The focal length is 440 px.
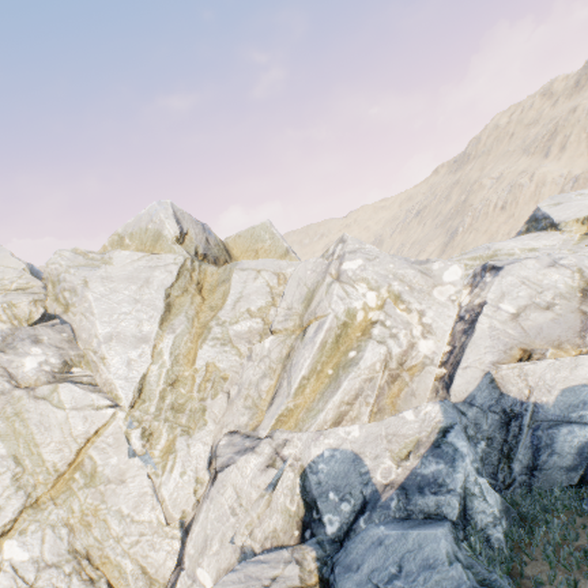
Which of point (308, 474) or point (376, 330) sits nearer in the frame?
point (308, 474)

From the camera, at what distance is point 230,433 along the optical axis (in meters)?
14.3

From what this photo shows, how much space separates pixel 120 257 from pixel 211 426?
29.2 ft

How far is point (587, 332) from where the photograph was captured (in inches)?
458

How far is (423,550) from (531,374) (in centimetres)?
574

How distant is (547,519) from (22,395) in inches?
659

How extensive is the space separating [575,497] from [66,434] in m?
15.3

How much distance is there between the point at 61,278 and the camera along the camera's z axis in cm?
1974

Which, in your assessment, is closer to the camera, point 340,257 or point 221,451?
point 221,451

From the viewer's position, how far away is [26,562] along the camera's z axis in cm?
1315

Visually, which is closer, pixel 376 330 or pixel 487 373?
pixel 487 373

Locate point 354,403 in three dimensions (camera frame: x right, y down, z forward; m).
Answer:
(1.74, 3.19, 12.19)

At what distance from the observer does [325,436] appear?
1120cm

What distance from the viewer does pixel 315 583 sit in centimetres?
822

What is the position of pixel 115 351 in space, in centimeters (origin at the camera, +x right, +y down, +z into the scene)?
(-677, 227, 1644)

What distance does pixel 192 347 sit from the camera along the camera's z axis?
693 inches

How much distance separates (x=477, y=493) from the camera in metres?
8.31

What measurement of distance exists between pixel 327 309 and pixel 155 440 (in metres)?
7.62

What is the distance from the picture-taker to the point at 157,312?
1784 centimetres

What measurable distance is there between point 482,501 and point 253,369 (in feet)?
29.8

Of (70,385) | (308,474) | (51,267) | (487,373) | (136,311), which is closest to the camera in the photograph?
(308,474)

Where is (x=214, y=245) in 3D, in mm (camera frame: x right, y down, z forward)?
(-4221, -2424, 23642)

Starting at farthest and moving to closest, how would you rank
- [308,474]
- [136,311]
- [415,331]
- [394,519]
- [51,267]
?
[51,267] → [136,311] → [415,331] → [308,474] → [394,519]
